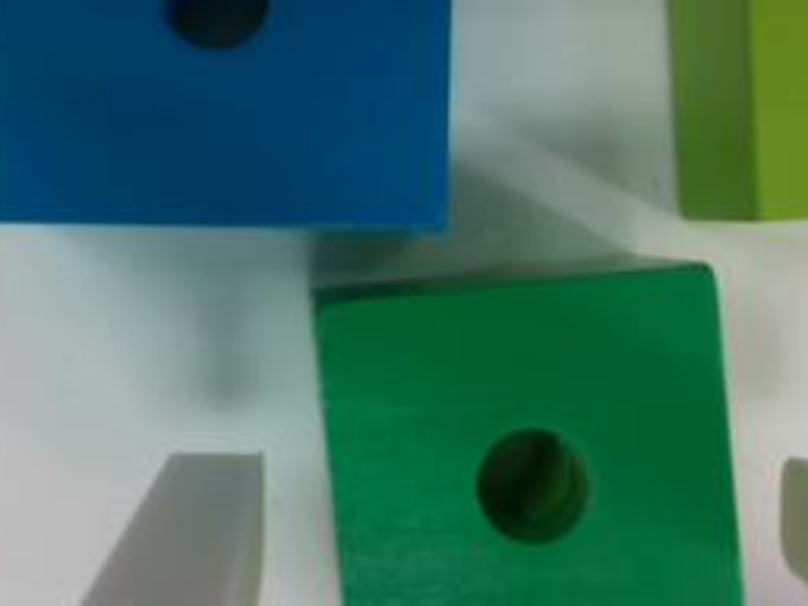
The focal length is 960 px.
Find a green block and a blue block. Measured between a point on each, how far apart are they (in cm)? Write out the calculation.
Green block: at (563, 386), depth: about 14.4 cm
Blue block: at (213, 26), depth: about 16.3 cm
Gap across the image: about 7.9 cm
Depth gap = 16.3 - 14.4 = 1.9 cm
Distance = sqrt(gap across the image^2 + depth gap^2) = sqrt(7.9^2 + 1.9^2) = 8.1 cm
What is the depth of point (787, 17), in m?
0.145
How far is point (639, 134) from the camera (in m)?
0.172
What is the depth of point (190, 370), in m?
0.171
